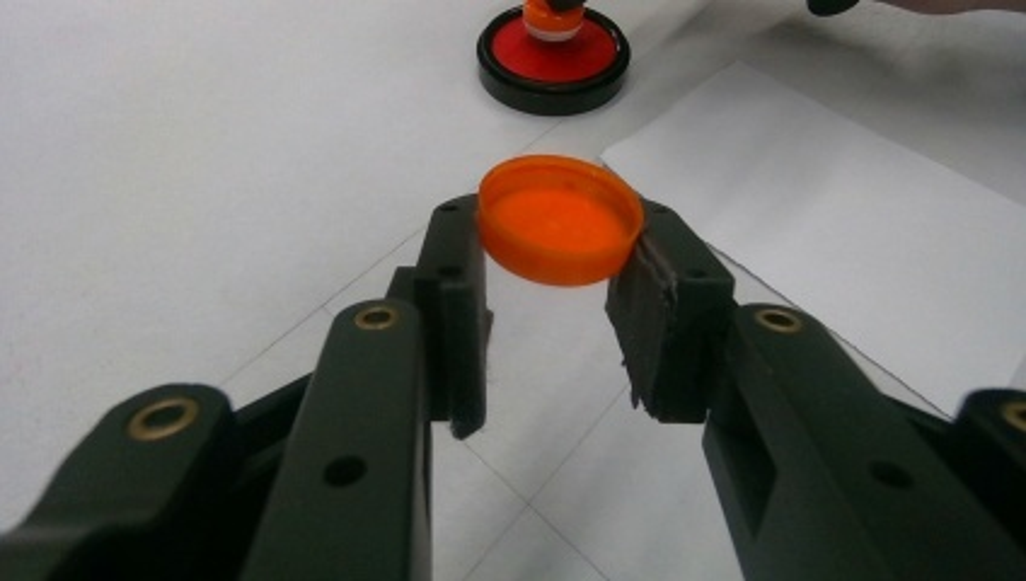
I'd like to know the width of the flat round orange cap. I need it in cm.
3.2 cm.
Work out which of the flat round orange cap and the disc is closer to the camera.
The flat round orange cap.
